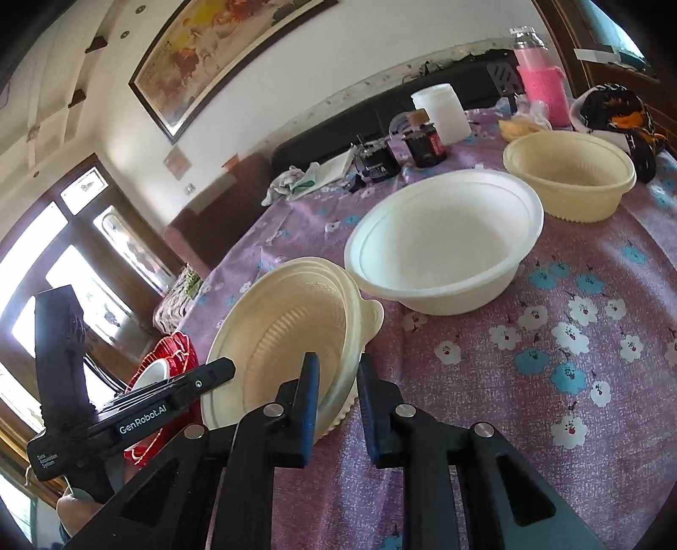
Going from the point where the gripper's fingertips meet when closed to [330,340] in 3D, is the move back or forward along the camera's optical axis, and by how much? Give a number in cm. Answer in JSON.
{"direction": "forward", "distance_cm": 3.7}

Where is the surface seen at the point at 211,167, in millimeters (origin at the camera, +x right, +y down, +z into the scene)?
(-1142, -1165, 2027)

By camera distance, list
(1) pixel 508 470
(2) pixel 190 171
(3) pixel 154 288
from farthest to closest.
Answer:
(3) pixel 154 288 → (2) pixel 190 171 → (1) pixel 508 470

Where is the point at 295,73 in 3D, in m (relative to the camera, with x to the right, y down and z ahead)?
(-0.263, -1.477, 1.280)

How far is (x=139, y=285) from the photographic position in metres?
2.564

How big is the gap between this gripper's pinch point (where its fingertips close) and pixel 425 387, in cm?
6.4

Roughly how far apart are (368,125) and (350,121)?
120mm

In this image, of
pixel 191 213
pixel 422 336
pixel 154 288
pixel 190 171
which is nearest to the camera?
pixel 422 336

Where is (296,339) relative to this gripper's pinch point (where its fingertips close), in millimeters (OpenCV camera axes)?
(-29, -2, 58)

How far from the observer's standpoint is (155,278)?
9.076 ft

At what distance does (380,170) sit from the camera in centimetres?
39.8

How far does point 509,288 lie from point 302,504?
0.670 feet

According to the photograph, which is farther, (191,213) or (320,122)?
(320,122)

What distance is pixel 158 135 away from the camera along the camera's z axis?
1.796 metres

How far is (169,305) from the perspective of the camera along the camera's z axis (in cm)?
219.4

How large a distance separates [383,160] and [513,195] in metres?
0.288

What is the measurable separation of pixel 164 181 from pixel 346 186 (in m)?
2.799

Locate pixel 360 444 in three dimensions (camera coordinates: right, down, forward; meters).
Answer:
(0.016, 0.092, 0.138)

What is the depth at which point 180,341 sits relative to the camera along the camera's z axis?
0.295m

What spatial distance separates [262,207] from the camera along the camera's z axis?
5.652 ft

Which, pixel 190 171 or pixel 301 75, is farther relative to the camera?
pixel 190 171

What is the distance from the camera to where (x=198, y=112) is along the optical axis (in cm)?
158.2

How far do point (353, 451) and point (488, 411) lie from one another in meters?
0.083

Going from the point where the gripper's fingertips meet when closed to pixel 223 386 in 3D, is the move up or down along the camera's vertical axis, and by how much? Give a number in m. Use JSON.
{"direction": "down", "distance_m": 0.034}

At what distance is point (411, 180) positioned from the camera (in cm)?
34.7

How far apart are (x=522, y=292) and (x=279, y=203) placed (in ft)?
2.061

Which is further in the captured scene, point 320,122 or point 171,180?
point 171,180
